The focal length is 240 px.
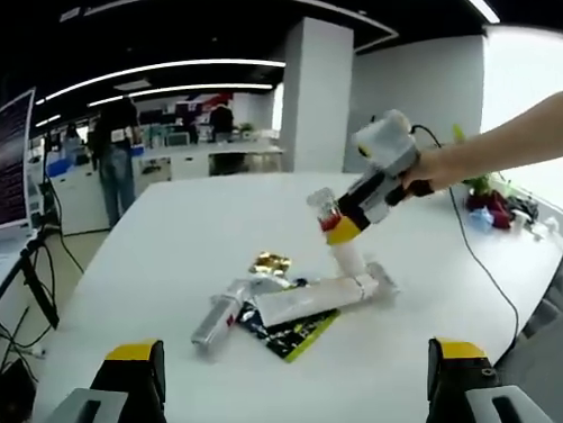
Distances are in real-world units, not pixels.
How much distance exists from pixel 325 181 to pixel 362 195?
75.8 centimetres

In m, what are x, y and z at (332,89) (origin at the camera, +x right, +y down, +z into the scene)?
(0.603, -1.525, 2.628)

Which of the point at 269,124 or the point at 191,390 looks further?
the point at 269,124

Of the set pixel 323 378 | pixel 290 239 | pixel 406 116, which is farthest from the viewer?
pixel 406 116

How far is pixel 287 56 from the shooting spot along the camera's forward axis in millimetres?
2732

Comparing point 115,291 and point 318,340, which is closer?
point 318,340

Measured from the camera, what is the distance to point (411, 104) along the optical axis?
2.405 meters

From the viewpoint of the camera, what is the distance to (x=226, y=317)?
0.269 metres

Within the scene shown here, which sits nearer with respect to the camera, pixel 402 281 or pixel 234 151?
pixel 402 281

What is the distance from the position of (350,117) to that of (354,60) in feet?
3.452

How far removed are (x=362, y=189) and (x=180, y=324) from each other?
33.0 cm

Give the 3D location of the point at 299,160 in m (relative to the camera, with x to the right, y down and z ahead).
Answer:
(0.218, -0.632, 2.885)

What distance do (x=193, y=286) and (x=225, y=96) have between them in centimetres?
570.3

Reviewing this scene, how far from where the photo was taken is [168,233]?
539mm

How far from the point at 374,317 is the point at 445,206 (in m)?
0.879

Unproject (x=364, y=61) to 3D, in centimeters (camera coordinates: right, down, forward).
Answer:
(124.8, -239.0, 302.0)

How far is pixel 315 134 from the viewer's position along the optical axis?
281.0 centimetres

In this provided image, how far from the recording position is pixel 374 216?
298mm

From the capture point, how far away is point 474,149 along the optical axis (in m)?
0.227

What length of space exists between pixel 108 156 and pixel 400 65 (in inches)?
138.04

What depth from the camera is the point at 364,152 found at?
0.299 m

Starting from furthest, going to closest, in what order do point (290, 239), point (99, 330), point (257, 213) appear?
point (257, 213) > point (290, 239) > point (99, 330)

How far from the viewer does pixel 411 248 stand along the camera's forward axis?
0.513m
